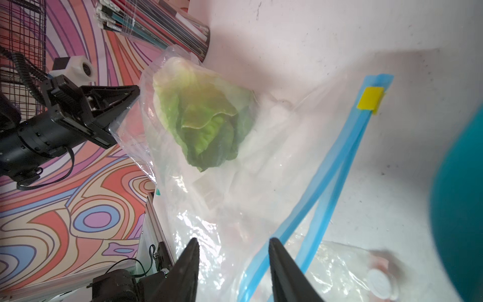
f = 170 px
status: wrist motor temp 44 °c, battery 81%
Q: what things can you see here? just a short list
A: clear zip bag, leafy greens, white table, black robot gear, colorful swirly pattern, gripper fingers
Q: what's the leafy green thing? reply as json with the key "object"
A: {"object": "leafy green vegetable, like lettuce or cabbage"}
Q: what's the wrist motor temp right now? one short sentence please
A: the wrist motor is at 44 °c.
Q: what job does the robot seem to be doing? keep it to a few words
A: handling a zip bag, maybe opening or closing it
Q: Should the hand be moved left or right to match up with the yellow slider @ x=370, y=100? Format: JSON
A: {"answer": "right"}
